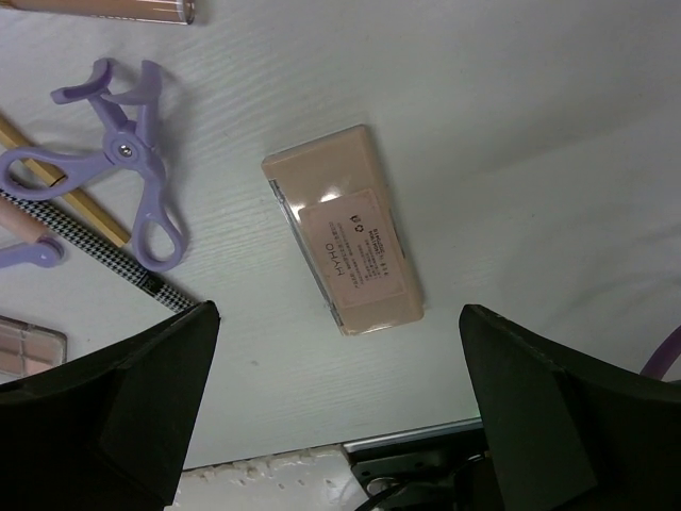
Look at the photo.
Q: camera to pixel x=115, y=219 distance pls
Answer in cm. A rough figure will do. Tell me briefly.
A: Depth: 20 cm.
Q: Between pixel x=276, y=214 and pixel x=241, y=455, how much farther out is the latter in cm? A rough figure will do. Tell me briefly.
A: I'd say 11 cm.
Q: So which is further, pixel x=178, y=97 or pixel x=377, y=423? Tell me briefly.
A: Pixel x=377, y=423 lies farther out.
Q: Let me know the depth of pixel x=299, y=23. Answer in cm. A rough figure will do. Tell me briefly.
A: Somewhere near 15 cm.
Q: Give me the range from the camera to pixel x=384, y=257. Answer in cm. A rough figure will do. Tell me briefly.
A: It's about 20 cm away.
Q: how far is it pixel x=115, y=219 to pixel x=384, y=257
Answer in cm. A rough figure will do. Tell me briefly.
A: They're about 13 cm apart.
